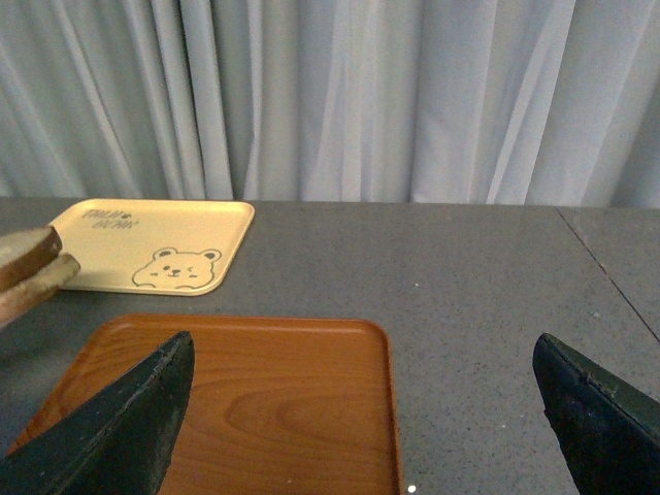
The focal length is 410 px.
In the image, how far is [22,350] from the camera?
1.402ft

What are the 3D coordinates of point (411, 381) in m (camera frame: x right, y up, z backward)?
(0.078, -0.122, -0.389)

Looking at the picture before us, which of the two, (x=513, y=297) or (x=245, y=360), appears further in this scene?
(x=513, y=297)

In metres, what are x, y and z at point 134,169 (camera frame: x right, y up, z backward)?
(-0.340, 0.144, -0.711)

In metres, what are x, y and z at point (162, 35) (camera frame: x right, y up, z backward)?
(-0.231, 0.298, -0.560)

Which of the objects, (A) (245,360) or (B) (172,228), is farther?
(B) (172,228)

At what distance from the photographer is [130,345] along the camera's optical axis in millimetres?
430

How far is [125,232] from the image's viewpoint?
0.629 meters

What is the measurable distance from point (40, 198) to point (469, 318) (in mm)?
753

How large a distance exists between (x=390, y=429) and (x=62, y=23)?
2.195 feet

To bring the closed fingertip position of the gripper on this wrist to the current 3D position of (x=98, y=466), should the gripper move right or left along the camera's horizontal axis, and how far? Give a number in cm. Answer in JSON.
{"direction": "left", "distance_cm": 4.5}

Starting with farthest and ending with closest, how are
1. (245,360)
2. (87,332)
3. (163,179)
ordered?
(163,179), (87,332), (245,360)

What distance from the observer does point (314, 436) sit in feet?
1.117

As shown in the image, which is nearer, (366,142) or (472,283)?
(472,283)

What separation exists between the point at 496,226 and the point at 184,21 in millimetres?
538

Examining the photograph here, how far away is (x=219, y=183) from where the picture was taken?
2.299ft

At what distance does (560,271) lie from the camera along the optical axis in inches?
21.07

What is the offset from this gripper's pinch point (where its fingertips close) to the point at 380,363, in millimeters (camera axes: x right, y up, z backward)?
(41, -87, -305)

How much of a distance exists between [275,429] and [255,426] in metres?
0.018

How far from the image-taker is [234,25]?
22.21 inches

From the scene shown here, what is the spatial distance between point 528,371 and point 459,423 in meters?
0.099

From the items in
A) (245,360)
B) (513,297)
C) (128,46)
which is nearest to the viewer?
(245,360)

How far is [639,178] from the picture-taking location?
648mm

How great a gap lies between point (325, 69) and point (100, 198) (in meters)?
0.460

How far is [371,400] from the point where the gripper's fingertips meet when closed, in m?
0.293

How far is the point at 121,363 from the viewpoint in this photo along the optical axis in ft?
1.346

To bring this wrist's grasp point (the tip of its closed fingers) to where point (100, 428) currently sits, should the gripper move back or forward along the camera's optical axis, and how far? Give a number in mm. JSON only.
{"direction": "back", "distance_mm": 34}
